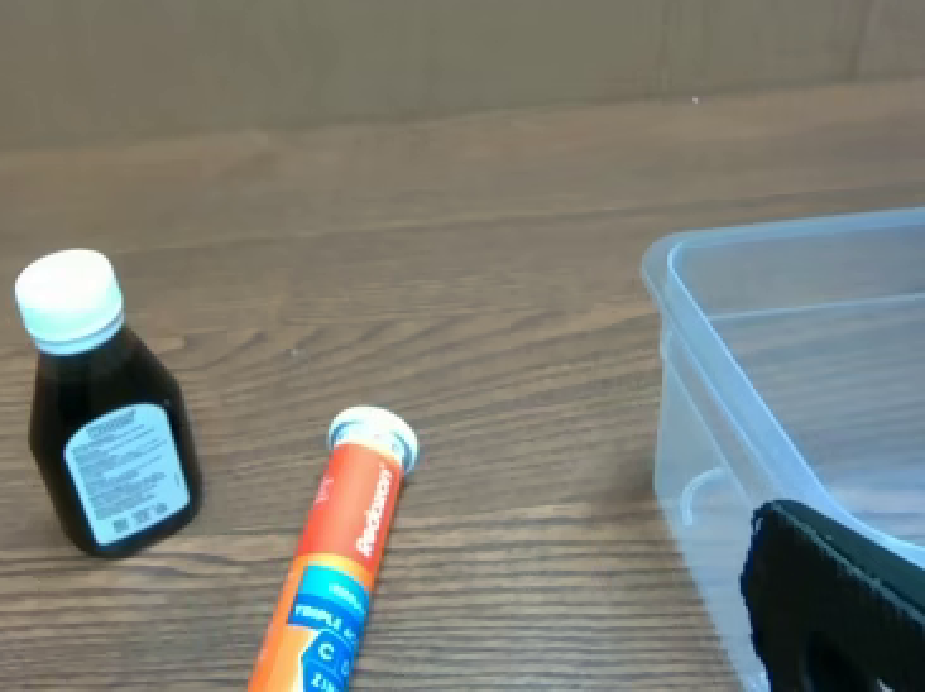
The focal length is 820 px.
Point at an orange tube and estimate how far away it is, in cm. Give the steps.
Position in the image: (324, 607)
Edges: (298, 544), (378, 569)
Apparent size = sqrt((378 - 298)^2 + (569 - 544)^2) = 84 px
Actual size: about 2.6 cm
Depth = focal length * actual size / apparent size = 820 * 2.6 / 84 = 25.4 cm
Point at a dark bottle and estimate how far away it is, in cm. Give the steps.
Position in the image: (109, 428)
Edges: (32, 418), (176, 382)
Apparent size = sqrt((176 - 32)^2 + (418 - 382)^2) = 148 px
Actual size: about 4.7 cm
Depth = focal length * actual size / apparent size = 820 * 4.7 / 148 = 26.0 cm
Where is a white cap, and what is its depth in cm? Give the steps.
Position in the image: (72, 299)
Edges: (54, 253), (86, 348)
Apparent size = sqrt((86 - 54)^2 + (348 - 253)^2) = 100 px
Actual size: about 3.3 cm
Depth = focal length * actual size / apparent size = 820 * 3.3 / 100 = 27.1 cm
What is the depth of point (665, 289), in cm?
24.5
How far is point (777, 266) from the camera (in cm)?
26.5
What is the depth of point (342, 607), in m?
0.242
